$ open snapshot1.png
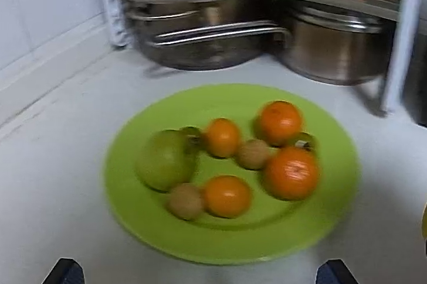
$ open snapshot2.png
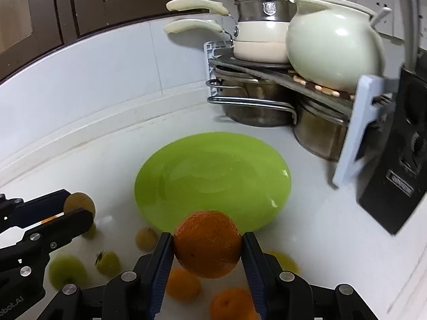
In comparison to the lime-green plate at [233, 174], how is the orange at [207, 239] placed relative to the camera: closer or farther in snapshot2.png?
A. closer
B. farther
A
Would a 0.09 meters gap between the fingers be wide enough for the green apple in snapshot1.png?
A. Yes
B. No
A
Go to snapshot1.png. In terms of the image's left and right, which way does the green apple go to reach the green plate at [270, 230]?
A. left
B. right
B
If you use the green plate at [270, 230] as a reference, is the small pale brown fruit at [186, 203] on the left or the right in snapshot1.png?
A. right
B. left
B
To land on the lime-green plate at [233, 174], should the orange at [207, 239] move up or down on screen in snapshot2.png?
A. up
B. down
A
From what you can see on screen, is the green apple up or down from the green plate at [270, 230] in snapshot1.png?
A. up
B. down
A
